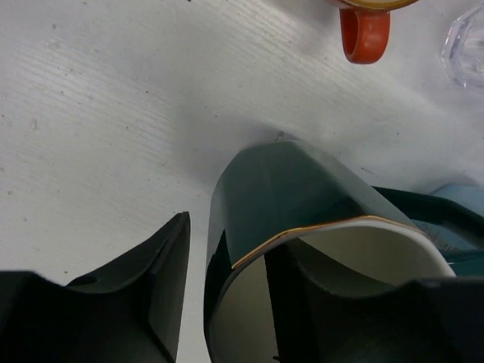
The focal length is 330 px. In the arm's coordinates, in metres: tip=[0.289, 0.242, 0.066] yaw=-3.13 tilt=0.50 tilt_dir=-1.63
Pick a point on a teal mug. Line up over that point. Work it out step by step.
Teal mug: pixel (286, 207)
Where the gripper would land: (224, 209)
Error right in the image ≈ 0.020 m
Error up in the image ≈ 0.021 m
Image right, in the arm's axes = (cos(yaw), sin(yaw)) = (cos(-3.13), sin(-3.13)) = (-1.000, -0.012)
Image up, in the arm's axes = (-sin(yaw), cos(yaw)) = (0.012, -1.000)
Move = error right × image right + error up × image up = 0.020 × (-1.000, -0.012) + 0.021 × (0.012, -1.000) = (-0.020, -0.021) m
New position = tip + move = (0.289, 0.242) + (-0.020, -0.021) = (0.269, 0.221) m
Distance to move = √((-0.020)² + (-0.021)²) = 0.029 m
Lined up before the move (within 0.02 m)? 0.029 ≥ 0.02, so no
